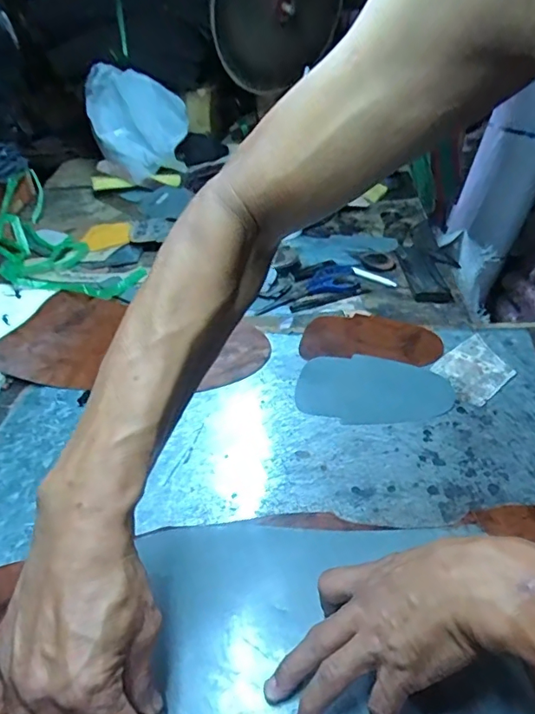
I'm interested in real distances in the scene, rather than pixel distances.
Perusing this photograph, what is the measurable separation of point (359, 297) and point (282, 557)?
0.435 meters

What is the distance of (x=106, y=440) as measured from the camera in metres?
0.287

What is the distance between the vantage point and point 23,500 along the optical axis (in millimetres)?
460

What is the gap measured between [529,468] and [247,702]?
0.302m

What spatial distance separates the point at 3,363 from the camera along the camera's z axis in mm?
592

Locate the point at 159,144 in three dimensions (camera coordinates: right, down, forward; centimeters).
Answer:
(-24.3, -48.0, 114.5)

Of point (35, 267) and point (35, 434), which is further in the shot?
point (35, 267)

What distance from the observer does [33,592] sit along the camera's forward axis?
26.5 centimetres

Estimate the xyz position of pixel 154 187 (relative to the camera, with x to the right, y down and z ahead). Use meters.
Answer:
(-0.245, -0.368, 1.101)

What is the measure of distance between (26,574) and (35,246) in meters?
0.765

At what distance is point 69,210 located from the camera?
3.504 feet

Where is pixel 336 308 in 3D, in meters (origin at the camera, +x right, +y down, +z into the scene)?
(0.100, -0.069, 0.716)

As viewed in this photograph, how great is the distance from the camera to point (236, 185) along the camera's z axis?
33.2 cm

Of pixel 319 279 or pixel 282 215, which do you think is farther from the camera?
pixel 319 279

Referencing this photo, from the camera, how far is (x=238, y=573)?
0.390 meters

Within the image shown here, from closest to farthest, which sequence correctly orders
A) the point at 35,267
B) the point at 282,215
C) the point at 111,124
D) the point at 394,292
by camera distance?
the point at 282,215
the point at 394,292
the point at 35,267
the point at 111,124

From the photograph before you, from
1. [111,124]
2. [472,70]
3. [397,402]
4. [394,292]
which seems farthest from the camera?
[111,124]

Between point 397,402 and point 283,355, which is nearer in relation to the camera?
point 397,402

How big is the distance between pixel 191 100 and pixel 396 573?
3.910 feet

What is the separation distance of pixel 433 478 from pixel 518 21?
346 millimetres

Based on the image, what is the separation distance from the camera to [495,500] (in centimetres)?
42.2

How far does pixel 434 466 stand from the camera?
45.5 cm

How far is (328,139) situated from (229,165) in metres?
0.092
